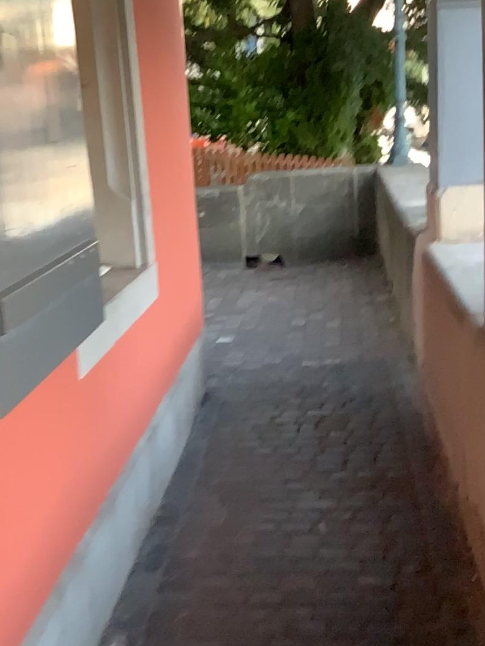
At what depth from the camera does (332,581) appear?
9.26ft

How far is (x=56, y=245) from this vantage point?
7.22ft

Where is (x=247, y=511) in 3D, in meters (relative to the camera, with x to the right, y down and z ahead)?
(0.02, 0.64, 3.36)

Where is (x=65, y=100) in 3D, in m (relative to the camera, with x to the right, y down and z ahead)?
(-0.44, -0.55, 2.44)

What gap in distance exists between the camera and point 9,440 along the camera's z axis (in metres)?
2.02

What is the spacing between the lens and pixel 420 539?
306 centimetres

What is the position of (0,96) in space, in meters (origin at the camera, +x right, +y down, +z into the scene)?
(-0.47, -0.44, 1.91)

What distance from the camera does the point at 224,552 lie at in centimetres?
306

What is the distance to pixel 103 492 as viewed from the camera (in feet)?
9.36

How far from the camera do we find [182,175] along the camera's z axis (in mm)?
4562

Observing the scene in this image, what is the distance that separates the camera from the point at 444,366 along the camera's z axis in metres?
2.80

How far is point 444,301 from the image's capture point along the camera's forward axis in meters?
2.97
